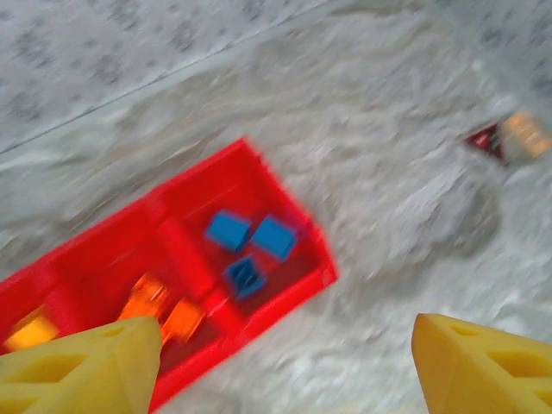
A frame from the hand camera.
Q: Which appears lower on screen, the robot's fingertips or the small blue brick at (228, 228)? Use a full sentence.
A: The robot's fingertips are lower in the photo.
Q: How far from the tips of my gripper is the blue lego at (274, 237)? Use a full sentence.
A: The gap between the jaw tips and the blue lego at (274, 237) is about 28.0 cm.
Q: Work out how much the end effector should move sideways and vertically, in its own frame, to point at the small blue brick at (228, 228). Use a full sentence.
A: To center the small blue brick at (228, 228) on the tool axis, the gripper moves 6.1 cm to the left and 11.2 cm down.
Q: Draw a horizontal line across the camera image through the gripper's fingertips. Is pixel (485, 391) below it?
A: Yes.
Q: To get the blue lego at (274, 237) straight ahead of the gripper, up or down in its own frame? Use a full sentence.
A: In gripper coordinates, pointing straight at the blue lego at (274, 237) requires the gripper to move down.
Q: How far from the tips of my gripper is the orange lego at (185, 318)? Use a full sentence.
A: The gap between the jaw tips and the orange lego at (185, 318) is about 29.9 cm.
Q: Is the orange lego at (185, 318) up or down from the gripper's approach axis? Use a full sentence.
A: In the gripper's own frame, the vertical direction toward the orange lego at (185, 318) is down.
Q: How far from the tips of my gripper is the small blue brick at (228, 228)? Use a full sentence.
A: The gap between the jaw tips and the small blue brick at (228, 228) is about 29.0 cm.
